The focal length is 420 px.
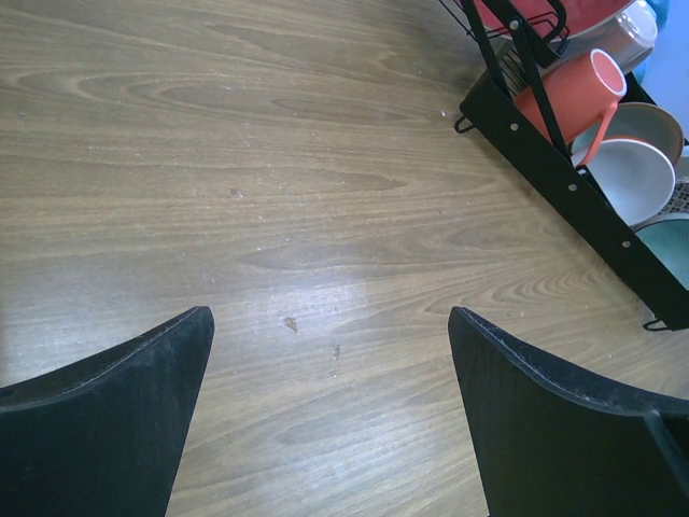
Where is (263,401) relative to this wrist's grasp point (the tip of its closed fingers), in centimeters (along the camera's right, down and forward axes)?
(-5.4, 8.0, 15.4)

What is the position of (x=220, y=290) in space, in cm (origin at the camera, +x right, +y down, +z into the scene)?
(-9.4, 2.0, 31.3)

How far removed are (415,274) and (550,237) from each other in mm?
222

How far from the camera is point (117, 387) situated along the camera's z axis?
90 mm

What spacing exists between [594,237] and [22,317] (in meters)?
0.548

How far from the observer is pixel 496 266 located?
456mm

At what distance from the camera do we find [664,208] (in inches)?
19.99

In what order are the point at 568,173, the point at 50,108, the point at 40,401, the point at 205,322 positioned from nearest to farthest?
the point at 40,401 < the point at 205,322 < the point at 50,108 < the point at 568,173

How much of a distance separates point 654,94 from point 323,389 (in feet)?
2.687

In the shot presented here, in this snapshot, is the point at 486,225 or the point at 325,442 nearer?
the point at 325,442

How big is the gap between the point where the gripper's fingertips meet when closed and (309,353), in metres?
0.189

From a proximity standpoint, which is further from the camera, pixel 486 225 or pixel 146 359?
pixel 486 225

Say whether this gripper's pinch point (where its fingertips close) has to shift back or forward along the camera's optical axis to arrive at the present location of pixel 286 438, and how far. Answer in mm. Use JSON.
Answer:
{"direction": "forward", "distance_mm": 154}

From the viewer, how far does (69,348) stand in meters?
0.259

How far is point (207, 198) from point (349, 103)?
0.186m

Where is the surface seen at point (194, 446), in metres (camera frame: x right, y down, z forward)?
(-0.101, 0.120, 0.275)

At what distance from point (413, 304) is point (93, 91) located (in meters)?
0.312

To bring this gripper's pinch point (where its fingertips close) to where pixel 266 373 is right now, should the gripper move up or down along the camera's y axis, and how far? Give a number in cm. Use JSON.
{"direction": "down", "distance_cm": 6.2}

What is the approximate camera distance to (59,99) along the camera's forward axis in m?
0.300

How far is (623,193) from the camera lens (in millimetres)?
490

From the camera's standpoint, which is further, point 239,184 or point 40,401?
point 239,184

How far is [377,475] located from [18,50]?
0.409 metres

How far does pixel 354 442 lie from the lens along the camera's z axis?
12.81 inches

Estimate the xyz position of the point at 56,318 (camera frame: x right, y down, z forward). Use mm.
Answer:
(-182, 34, 261)

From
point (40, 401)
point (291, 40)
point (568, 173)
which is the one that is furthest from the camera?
point (568, 173)

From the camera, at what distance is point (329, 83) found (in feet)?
1.393

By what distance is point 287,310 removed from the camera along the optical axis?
1.090ft
